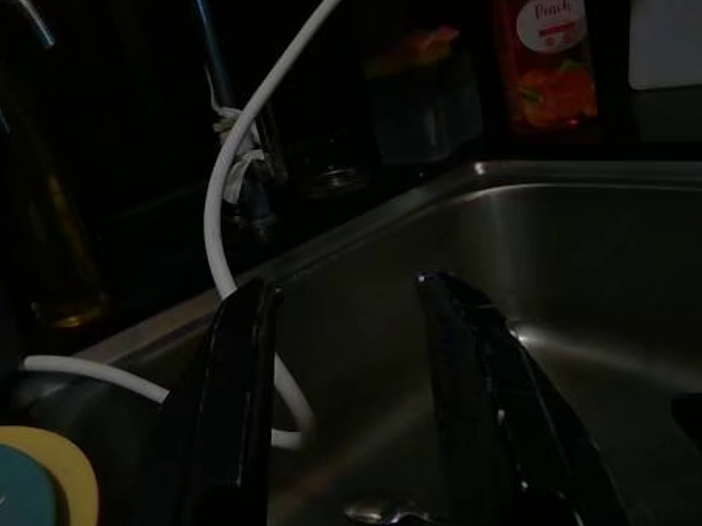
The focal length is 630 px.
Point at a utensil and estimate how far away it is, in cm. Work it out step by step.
Pixel: (378, 509)
Endpoints: (344, 509), (425, 509)
Size in pixels = 425 − 344 = 81 px
Actual size ≈ 6.9 cm
Distance from the camera = focal length × actual size ÷ size in pixels = 630 × 6.9 ÷ 81 = 53.7 cm
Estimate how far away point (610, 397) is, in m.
0.581
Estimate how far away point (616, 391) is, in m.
0.583
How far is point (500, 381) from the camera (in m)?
0.076
